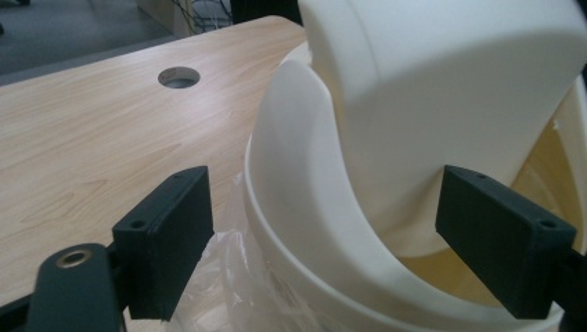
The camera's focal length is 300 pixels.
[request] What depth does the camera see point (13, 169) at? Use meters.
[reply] 0.258
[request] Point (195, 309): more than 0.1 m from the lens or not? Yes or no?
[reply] yes
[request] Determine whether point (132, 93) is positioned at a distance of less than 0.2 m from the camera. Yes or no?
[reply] no
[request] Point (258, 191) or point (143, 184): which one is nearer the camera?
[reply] point (258, 191)
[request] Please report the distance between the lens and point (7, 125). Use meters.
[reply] 0.291
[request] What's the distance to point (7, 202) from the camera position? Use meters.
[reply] 0.238
